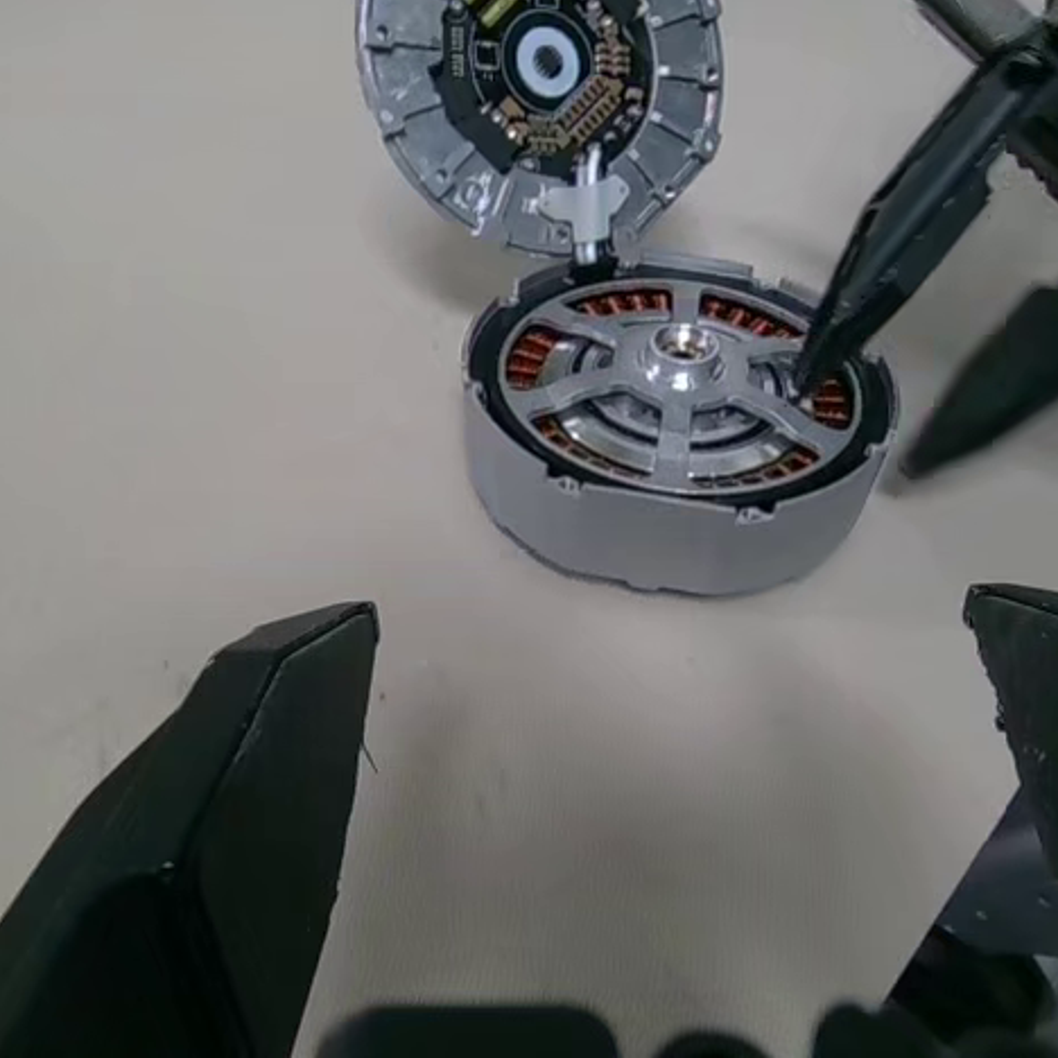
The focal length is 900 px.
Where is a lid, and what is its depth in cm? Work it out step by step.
Location: (505, 80)
Edge pixels: (376, 114), (720, 114)
Span in the image = 720 - 376 = 344 px
True span ≈ 7.5 cm
Distance from the camera = focal length · true span / span in the image = 900 · 7.5 / 344 = 19.6 cm
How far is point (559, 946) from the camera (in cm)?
13.0
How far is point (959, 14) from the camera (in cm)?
18.3
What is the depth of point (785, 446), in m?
0.173
